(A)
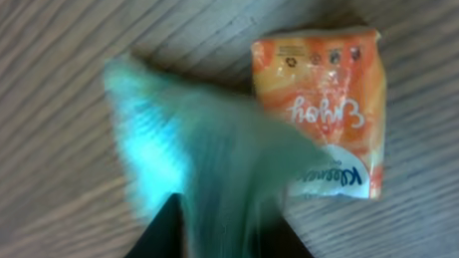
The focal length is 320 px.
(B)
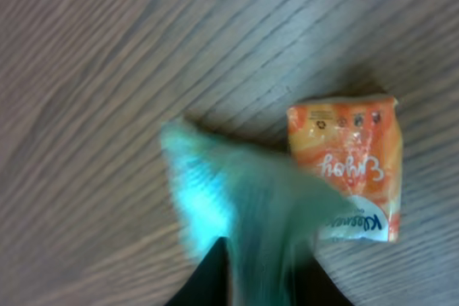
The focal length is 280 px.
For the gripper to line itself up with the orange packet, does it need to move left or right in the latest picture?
Right
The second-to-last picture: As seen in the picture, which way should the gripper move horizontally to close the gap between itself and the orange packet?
Right
